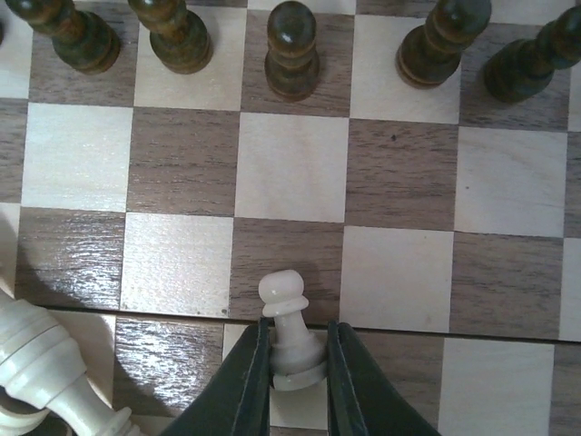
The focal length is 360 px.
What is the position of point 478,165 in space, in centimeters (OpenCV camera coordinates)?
(5.4, -1.5, 9.8)

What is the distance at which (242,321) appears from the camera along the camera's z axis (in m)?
0.099

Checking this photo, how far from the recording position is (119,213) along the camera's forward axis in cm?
10.0

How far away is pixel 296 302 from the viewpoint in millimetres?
91

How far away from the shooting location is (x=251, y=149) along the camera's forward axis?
0.099 metres

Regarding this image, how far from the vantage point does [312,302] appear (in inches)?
3.88

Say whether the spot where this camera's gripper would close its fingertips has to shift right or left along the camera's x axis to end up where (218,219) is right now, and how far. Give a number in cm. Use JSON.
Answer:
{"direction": "left", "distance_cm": 2.2}

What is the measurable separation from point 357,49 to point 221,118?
1.69 inches

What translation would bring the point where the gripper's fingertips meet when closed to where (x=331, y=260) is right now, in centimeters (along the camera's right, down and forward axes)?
(1.0, -2.2, 0.3)

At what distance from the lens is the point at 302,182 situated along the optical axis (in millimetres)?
99

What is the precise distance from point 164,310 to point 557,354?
110mm

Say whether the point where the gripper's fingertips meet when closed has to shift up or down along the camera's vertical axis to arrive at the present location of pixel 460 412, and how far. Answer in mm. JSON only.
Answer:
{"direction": "down", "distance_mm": 21}

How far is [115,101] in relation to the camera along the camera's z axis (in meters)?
0.100

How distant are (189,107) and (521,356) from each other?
0.381 feet

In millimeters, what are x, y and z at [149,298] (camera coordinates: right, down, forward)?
(-39, 22, 99)

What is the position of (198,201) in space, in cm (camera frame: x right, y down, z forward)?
(-2.5, -0.5, 9.9)

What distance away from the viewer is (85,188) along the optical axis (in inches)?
3.93

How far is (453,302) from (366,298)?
2.4 cm

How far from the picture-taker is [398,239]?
98 mm

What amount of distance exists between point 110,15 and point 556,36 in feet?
0.372

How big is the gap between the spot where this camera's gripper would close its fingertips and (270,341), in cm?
0.7

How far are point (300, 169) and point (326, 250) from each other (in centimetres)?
2.3
